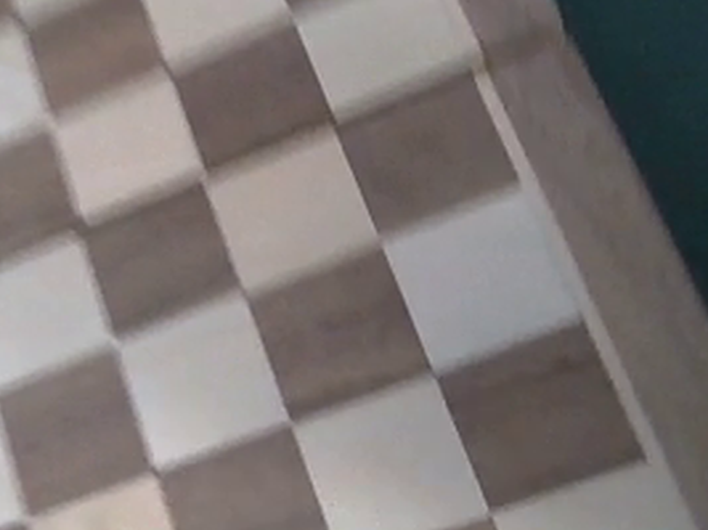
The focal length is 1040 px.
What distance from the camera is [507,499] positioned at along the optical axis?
0.206 metres

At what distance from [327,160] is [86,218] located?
56 mm

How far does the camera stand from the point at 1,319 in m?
0.226

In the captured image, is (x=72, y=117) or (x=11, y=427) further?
(x=72, y=117)

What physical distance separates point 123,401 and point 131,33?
0.088 metres

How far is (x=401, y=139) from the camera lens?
0.752ft

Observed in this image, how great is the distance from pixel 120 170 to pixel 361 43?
2.38 inches

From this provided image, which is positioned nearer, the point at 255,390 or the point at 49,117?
the point at 255,390

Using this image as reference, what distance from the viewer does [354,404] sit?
21.4cm

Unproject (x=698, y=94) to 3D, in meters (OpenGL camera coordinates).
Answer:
(0.075, 0.038, -0.252)

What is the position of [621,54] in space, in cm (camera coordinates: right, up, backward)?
(6.0, 4.8, -25.7)

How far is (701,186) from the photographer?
0.246 meters

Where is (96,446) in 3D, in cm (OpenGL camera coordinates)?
(-5.5, -3.9, -21.6)

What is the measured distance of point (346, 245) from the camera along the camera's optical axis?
0.224 meters

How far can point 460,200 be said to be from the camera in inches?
8.82

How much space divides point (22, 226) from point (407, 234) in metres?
0.087

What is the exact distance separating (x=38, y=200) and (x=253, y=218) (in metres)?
0.051

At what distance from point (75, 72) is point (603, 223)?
0.402ft

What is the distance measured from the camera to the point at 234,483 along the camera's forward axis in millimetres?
211

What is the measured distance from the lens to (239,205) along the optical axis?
0.750 ft

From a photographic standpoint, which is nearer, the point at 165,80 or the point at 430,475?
the point at 430,475
